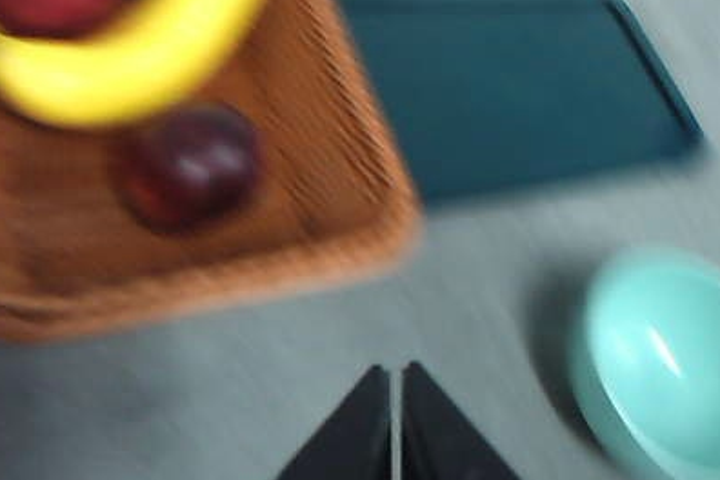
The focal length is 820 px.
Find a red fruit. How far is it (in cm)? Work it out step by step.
Pixel: (184, 170)
Edges: (122, 196), (256, 136)
Apparent size = sqrt((256 - 122)^2 + (196 - 136)^2) = 147 px
Physical size: about 6.5 cm
Depth = focal length * physical size / apparent size = 820 * 6.5 / 147 = 36.3 cm
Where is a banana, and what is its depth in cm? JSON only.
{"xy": [119, 75], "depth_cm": 37.3}
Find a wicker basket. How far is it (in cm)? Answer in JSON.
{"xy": [39, 257], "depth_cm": 36.3}
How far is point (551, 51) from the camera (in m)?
0.57
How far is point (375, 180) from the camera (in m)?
0.39
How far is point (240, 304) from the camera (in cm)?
39.2
